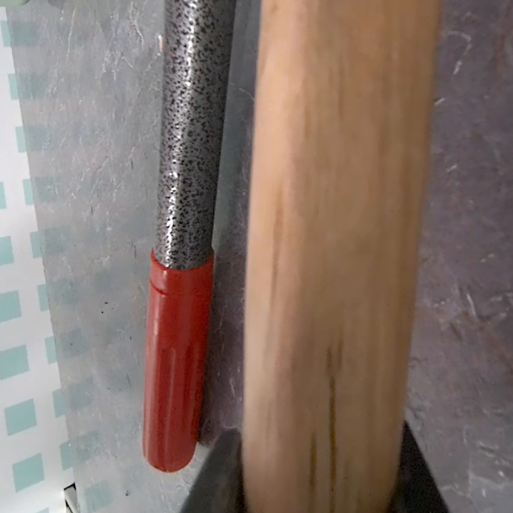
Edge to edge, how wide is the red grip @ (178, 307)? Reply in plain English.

About 2.4 cm across.

